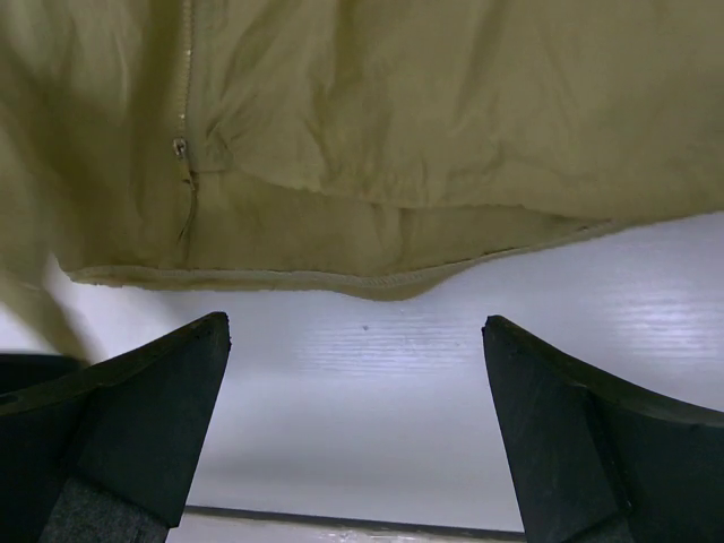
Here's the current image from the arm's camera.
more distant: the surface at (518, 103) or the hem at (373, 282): The hem at (373, 282)
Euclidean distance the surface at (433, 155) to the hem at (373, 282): 75 millimeters
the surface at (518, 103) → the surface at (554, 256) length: 77 millimeters
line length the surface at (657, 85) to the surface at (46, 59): 290 millimeters
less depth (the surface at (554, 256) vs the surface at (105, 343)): The surface at (554, 256)
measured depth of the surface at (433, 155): 210 millimeters
